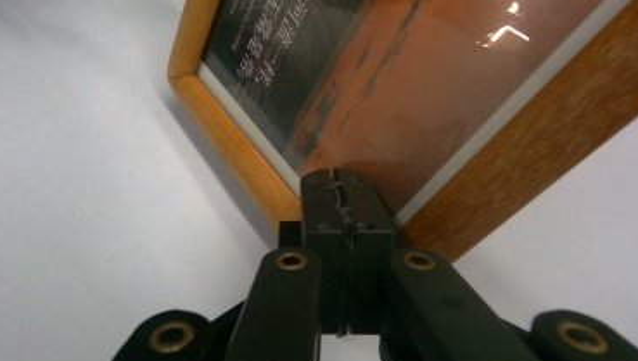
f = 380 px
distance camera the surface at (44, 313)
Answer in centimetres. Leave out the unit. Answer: 10.9
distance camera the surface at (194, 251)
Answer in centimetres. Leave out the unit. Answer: 12.6
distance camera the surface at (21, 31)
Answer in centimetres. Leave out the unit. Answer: 16.5
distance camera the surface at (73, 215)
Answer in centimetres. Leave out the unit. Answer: 12.6
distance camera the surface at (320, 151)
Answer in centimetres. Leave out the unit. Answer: 9.9
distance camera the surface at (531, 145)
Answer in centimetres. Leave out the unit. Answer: 7.7
